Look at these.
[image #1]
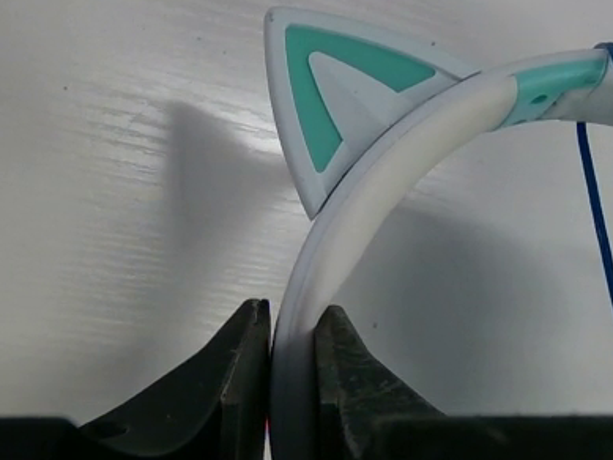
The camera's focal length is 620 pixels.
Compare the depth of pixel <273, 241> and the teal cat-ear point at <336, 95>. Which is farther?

pixel <273, 241>

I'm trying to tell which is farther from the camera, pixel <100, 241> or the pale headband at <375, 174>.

pixel <100, 241>

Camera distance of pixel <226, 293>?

19.7 centimetres

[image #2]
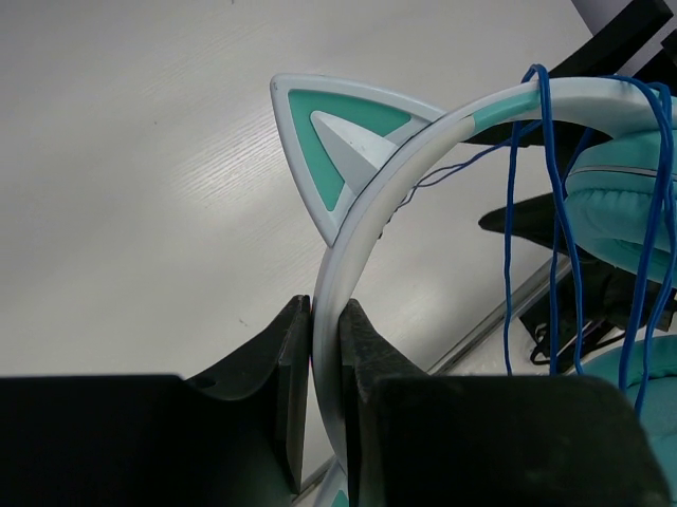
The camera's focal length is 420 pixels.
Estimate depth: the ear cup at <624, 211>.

13.6 centimetres

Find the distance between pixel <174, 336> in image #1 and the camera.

18.9 centimetres

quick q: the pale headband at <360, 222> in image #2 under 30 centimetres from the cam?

yes

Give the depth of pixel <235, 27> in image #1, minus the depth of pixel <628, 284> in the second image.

-25.6 centimetres

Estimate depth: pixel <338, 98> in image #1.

13.7 centimetres

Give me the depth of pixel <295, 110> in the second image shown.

12.4 centimetres

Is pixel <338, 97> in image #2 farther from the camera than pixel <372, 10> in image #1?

no

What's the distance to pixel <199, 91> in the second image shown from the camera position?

47.4 centimetres

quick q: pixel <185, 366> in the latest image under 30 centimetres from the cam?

no

